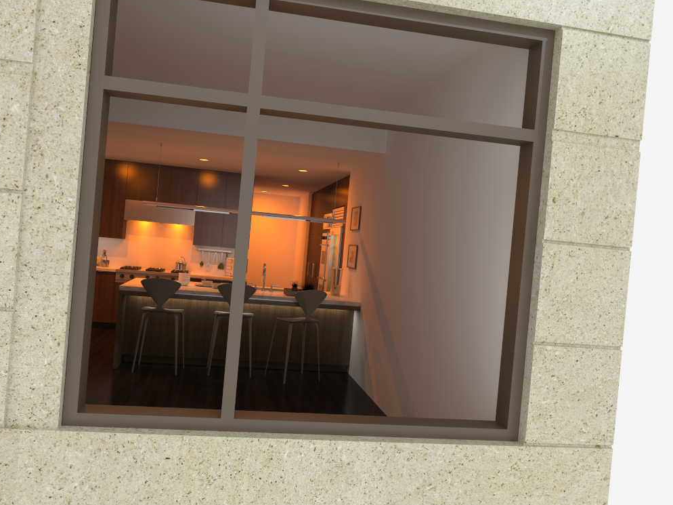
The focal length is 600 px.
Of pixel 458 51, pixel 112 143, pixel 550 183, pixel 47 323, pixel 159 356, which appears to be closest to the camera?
pixel 47 323

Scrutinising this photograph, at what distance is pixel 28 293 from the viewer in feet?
9.05

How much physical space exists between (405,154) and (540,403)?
316 cm

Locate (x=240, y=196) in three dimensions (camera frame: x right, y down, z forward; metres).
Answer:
(-0.47, -0.27, 2.95)

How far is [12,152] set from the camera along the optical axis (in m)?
2.71

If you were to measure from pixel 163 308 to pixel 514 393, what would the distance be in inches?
171

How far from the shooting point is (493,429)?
10.5 feet

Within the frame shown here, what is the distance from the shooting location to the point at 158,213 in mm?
9478

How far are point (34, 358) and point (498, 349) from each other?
247 cm

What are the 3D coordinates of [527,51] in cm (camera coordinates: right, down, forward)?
(111, -117, 350)

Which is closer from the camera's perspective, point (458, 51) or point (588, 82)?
point (588, 82)

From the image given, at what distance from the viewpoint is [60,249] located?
2.77 m

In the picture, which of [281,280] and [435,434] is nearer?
[435,434]

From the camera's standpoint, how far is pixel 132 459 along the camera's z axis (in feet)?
9.25

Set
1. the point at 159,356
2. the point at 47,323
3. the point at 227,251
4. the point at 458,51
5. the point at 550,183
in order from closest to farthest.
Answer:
the point at 47,323, the point at 550,183, the point at 458,51, the point at 159,356, the point at 227,251

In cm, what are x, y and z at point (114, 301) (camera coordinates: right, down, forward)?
(-335, 74, 907)

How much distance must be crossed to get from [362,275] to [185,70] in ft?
9.99

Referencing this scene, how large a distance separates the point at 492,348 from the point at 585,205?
39.5 inches

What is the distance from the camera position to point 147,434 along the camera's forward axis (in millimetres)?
2826

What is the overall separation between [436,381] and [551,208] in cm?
183

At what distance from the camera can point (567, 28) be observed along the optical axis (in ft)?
10.3

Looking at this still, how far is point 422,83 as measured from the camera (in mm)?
5156

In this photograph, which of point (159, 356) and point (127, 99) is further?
point (159, 356)
